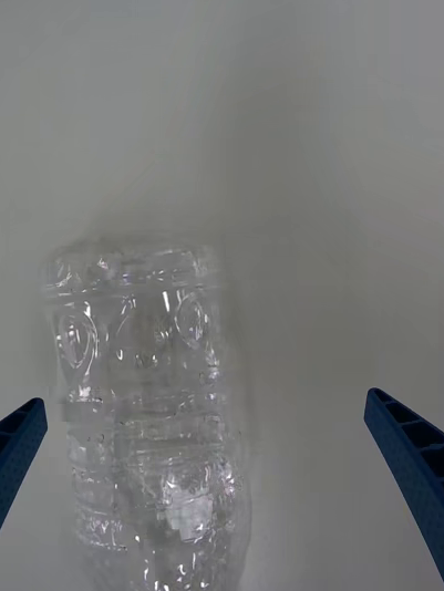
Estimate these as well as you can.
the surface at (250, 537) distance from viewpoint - 184 mm
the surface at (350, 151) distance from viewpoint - 188 mm
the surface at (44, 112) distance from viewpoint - 191 mm
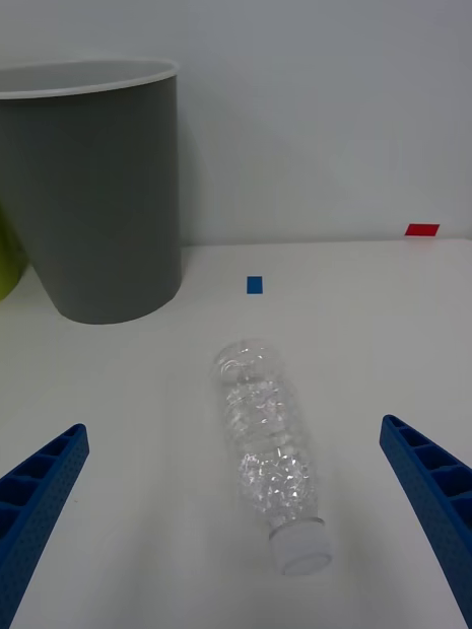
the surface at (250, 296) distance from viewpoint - 471 mm
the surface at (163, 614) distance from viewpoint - 226 mm
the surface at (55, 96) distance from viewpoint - 276 mm
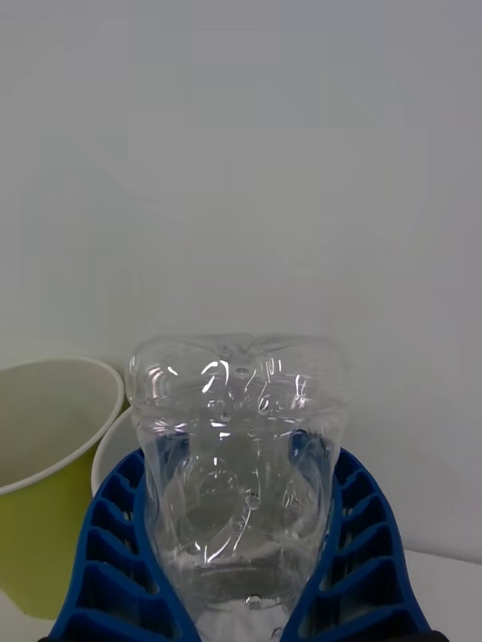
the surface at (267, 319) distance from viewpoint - 385 mm
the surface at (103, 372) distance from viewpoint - 456 mm
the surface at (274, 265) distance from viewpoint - 356 mm
